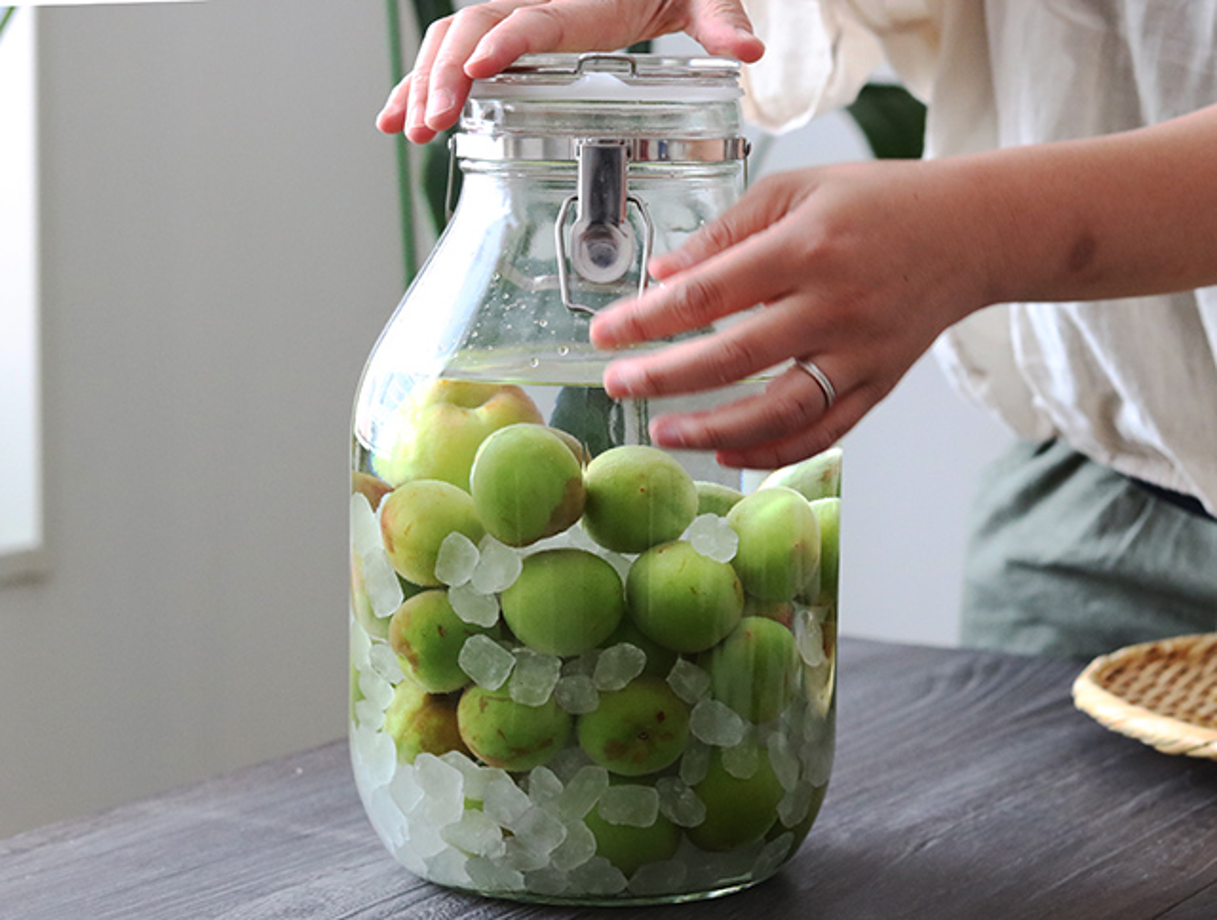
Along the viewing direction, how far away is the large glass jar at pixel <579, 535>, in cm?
77.0 centimeters
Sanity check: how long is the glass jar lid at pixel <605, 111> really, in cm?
9.4 centimeters
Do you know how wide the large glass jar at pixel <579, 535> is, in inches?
6.4 inches
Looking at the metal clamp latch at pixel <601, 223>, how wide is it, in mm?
32 millimeters
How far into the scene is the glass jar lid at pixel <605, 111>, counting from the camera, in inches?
31.3 inches
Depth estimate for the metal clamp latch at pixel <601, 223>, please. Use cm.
79.3 centimeters
